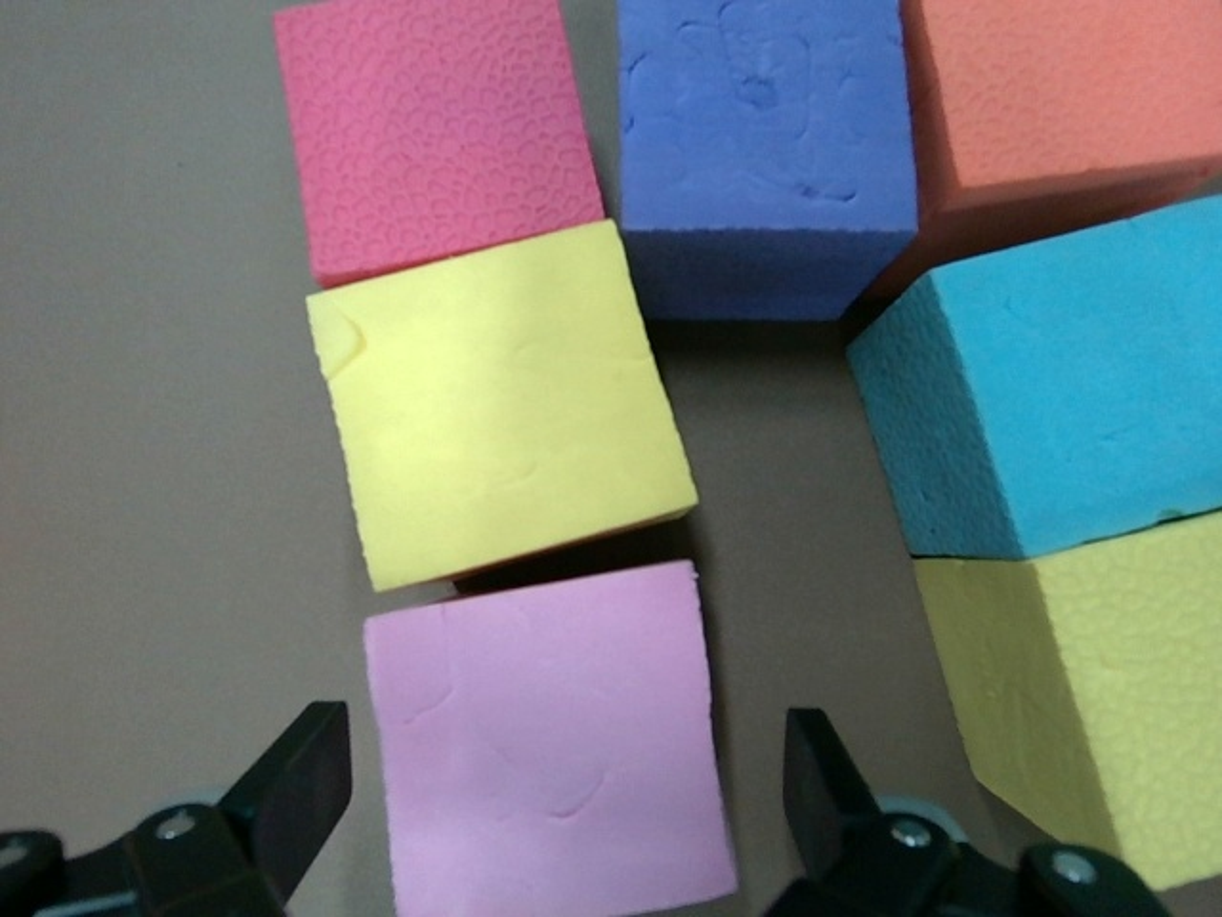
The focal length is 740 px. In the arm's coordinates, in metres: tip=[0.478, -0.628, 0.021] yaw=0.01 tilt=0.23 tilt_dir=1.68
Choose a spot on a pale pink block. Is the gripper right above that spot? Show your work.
Pale pink block: pixel (548, 763)
Spot straight below the gripper: (570, 746)
Offset right in the picture ≈ -0.001 m
Offset up in the picture ≈ 0.004 m
Picture right, in the arm's axes = (cos(yaw), sin(yaw)) = (cos(0.01), sin(0.01)) = (1.000, 0.010)
Picture up, in the arm's axes = (-sin(yaw), cos(yaw)) = (-0.010, 1.000)
Move = offset right · picture right + offset up · picture up = -0.001 · (1.000, 0.010) + 0.004 · (-0.010, 1.000) = (-0.001, 0.004) m
Target = tip + move = (0.478, -0.628) + (-0.001, 0.004) = (0.477, -0.624) m
Distance to move = √((-0.001)² + 0.004²) = 0.004 m
Lined up (within 0.02 m)? 0.004 < 0.02, so yes
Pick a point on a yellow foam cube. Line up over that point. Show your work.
Yellow foam cube: pixel (499, 400)
Spot straight below the gripper: (570, 746)
Offset right in the picture ≈ -0.010 m
Offset up in the picture ≈ 0.071 m
Picture right, in the arm's axes = (cos(yaw), sin(yaw)) = (cos(0.01), sin(0.01)) = (1.000, 0.010)
Picture up, in the arm's axes = (-sin(yaw), cos(yaw)) = (-0.010, 1.000)
Move = offset right · picture right + offset up · picture up = -0.010 · (1.000, 0.010) + 0.071 · (-0.010, 1.000) = (-0.011, 0.071) m
Target = tip + move = (0.478, -0.628) + (-0.011, 0.071) = (0.467, -0.557) m
Distance to move = √((-0.011)² + 0.071²) = 0.072 m
Lined up before the move (within 0.02 m)? 0.072 ≥ 0.02, so no
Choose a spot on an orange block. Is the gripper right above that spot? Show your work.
Orange block: pixel (1066, 115)
Spot straight below the gripper: (570, 746)
Offset right in the picture ≈ 0.102 m
Offset up in the picture ≈ 0.125 m
Picture right, in the arm's axes = (cos(yaw), sin(yaw)) = (cos(0.01), sin(0.01)) = (1.000, 0.010)
Picture up, in the arm's axes = (-sin(yaw), cos(yaw)) = (-0.010, 1.000)
Move = offset right · picture right + offset up · picture up = 0.102 · (1.000, 0.010) + 0.125 · (-0.010, 1.000) = (0.101, 0.126) m
Target = tip + move = (0.478, -0.628) + (0.101, 0.126) = (0.579, -0.502) m
Distance to move = √(0.101² + 0.126²) = 0.161 m
Lined up (within 0.02 m)? 0.161 ≥ 0.02, so no
